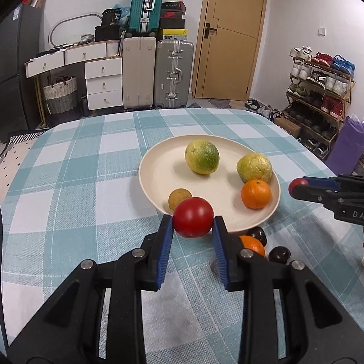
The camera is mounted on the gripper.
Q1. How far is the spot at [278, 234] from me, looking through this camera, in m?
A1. 0.187 metres

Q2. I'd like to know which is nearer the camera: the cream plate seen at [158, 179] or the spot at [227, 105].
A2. The cream plate seen at [158, 179]

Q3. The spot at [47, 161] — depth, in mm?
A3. 255 millimetres

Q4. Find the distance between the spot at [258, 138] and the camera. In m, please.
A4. 0.376 metres

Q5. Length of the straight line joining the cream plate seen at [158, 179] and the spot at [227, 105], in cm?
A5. 212.4 centimetres

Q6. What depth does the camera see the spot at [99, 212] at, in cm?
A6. 19.5 centimetres

